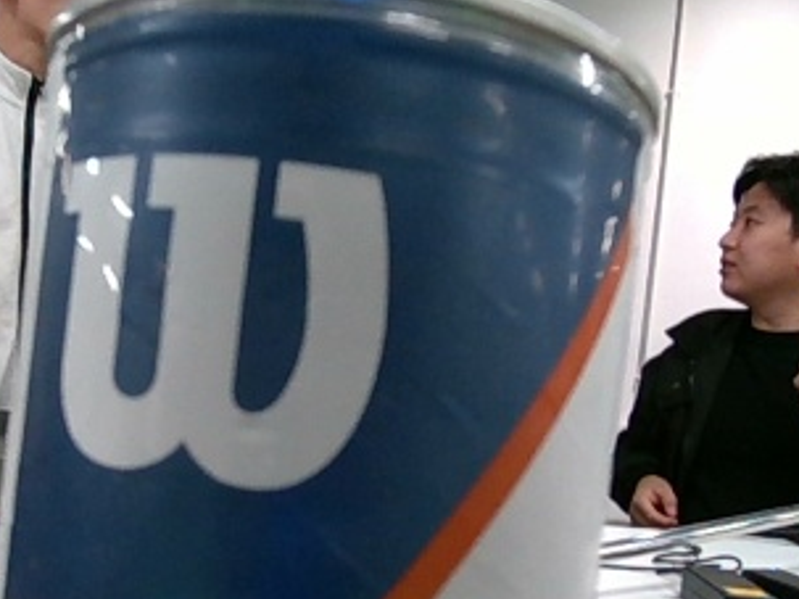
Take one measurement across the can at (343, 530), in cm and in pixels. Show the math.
True size ~ 6.3 cm
Edge pixels: (3, 493), (595, 559)
Size in pixels = sqrt((595 - 3)**2 + (559 - 493)**2) = 596 px
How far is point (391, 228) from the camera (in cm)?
9.4
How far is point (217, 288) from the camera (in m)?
0.10
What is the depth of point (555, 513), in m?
0.10
